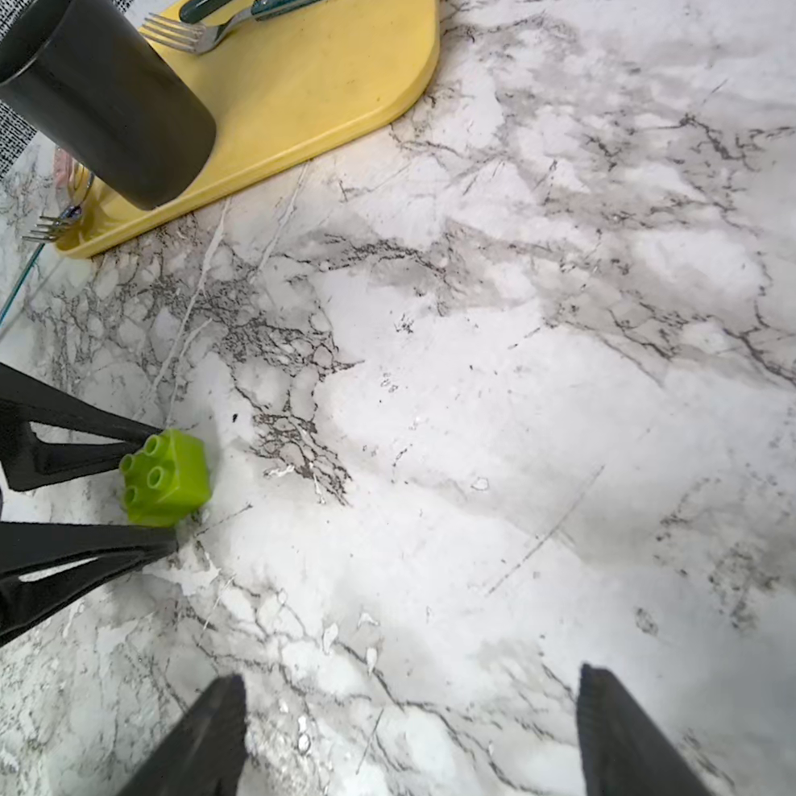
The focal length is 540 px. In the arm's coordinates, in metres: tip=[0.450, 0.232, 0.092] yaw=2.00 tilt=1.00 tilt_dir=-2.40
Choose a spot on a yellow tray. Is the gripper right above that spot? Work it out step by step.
Yellow tray: at (309, 77)
Where the gripper would land: (526, 705)
Offset right in the picture ≈ -0.101 m
Offset up in the picture ≈ 0.313 m
Picture right, in the arm's axes = (cos(yaw), sin(yaw)) = (cos(2.00), sin(2.00)) = (-0.416, 0.909)
Picture up, in the arm's axes = (-sin(yaw), cos(yaw)) = (-0.909, -0.416)
Move = offset right × picture right + offset up × picture up = -0.101 × (-0.416, 0.909) + 0.313 × (-0.909, -0.416) = (-0.243, -0.222) m
Goal = tip + move = (0.450, 0.232) + (-0.243, -0.222) = (0.207, 0.010) m
Distance to move = √((-0.243)² + (-0.222)²) = 0.329 m
Lined up (within 0.02 m)? 0.329 ≥ 0.02, so no
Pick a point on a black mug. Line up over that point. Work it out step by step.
Black mug: at (73, 67)
Where the gripper would land: (526, 705)
Offset right in the picture ≈ -0.194 m
Offset up in the picture ≈ 0.278 m
Picture right, in the arm's axes = (cos(yaw), sin(yaw)) = (cos(2.00), sin(2.00)) = (-0.416, 0.909)
Picture up, in the arm's axes = (-sin(yaw), cos(yaw)) = (-0.909, -0.416)
Move = offset right × picture right + offset up × picture up = -0.194 × (-0.416, 0.909) + 0.278 × (-0.909, -0.416) = (-0.172, -0.292) m
Goal = tip + move = (0.450, 0.232) + (-0.172, -0.292) = (0.278, -0.060) m
Distance to move = √((-0.172)² + (-0.292)²) = 0.339 m
Already lined up (within 0.02 m)? 0.339 ≥ 0.02, so no
